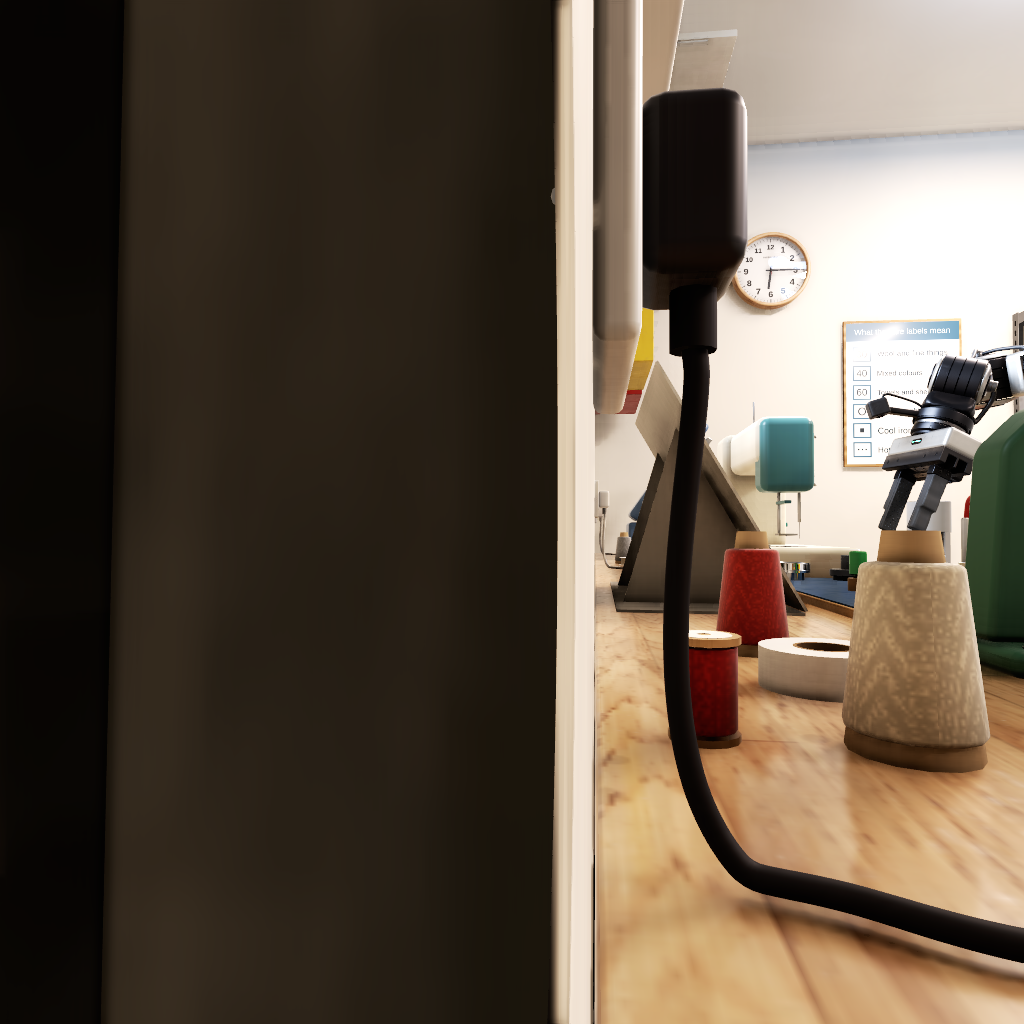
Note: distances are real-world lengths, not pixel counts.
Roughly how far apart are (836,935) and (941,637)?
14.2 centimetres

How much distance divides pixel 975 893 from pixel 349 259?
0.798 ft

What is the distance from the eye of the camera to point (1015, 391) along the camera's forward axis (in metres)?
1.099

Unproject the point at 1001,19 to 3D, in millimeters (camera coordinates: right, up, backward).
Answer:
(1506, 1516, -2136)

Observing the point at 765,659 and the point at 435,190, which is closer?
the point at 435,190

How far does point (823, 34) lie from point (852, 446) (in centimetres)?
141.4

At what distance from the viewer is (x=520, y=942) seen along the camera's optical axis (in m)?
0.213

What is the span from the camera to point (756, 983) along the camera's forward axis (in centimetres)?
12.9

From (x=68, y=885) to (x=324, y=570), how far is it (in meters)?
0.123

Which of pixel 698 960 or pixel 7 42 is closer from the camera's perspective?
pixel 698 960

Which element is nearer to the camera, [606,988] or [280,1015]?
[606,988]

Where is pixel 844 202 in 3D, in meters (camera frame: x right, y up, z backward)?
(1.335, 1.242, -2.786)

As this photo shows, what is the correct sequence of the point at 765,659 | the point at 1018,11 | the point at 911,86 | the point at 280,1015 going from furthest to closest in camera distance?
1. the point at 911,86
2. the point at 1018,11
3. the point at 765,659
4. the point at 280,1015

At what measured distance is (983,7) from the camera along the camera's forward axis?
2087mm

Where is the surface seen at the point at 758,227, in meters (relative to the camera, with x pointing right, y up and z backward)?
(1.003, 1.157, -2.823)

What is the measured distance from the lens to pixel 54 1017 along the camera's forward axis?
0.208 m

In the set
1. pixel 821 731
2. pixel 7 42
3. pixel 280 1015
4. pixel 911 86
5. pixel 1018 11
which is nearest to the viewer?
pixel 7 42

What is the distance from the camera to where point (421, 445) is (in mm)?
221

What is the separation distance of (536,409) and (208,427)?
0.109m

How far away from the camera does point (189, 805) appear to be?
0.226m

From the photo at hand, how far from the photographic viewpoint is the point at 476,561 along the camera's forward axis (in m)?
0.218

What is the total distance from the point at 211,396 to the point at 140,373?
2.7cm

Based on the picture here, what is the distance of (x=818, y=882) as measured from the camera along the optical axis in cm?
15.2
